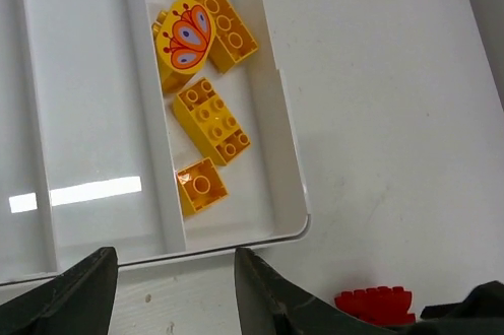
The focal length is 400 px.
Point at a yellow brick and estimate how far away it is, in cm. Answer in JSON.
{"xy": [201, 113], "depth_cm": 29.1}
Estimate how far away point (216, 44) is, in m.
0.307
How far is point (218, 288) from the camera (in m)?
0.302
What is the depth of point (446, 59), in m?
0.505
